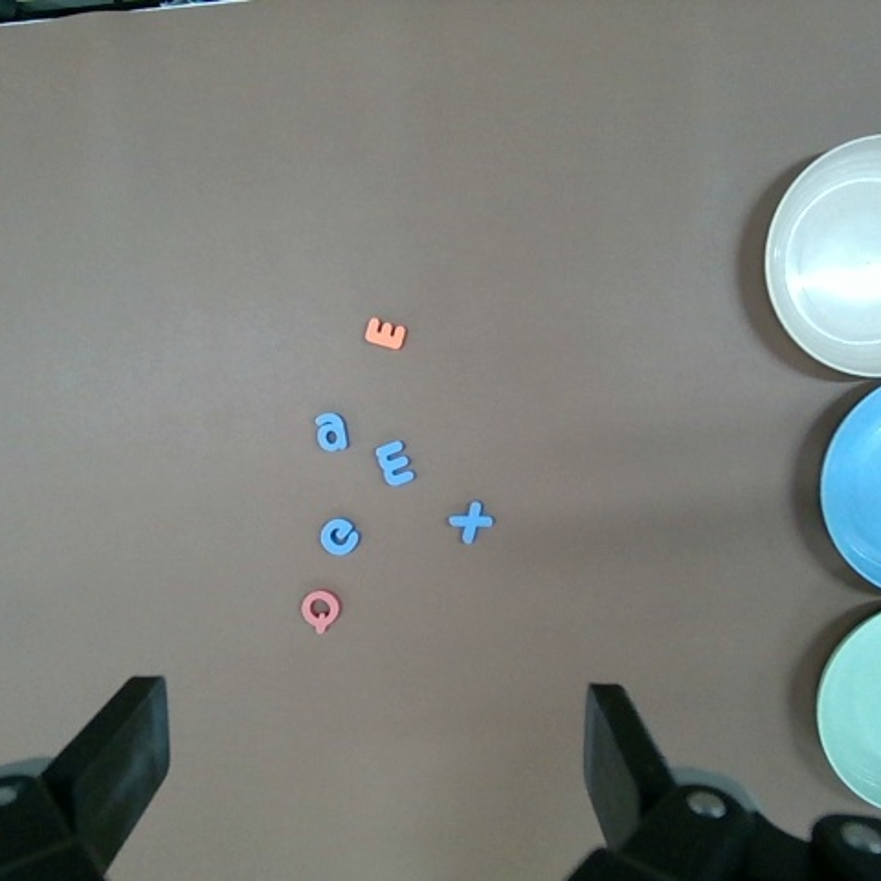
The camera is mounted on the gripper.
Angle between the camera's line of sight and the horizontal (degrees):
86
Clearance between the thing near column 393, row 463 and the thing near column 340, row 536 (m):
0.049
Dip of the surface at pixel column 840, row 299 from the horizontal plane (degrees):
1
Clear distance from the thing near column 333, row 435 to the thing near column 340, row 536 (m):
0.062
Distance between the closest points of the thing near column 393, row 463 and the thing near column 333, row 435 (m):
0.027
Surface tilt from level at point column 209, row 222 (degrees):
0
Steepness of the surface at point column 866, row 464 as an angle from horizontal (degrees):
9
